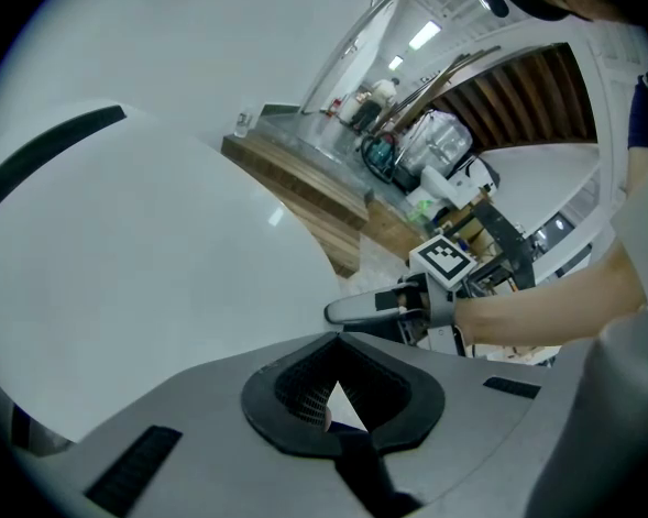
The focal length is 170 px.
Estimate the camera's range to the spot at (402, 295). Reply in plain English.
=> I'd say 17.8 cm.
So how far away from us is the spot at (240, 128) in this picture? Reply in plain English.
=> About 75.9 cm from the camera.
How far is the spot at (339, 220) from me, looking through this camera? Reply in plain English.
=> Depth: 103.6 cm.
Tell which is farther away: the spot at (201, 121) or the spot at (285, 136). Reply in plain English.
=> The spot at (285, 136) is more distant.
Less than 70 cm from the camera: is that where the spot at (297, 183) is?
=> Nope
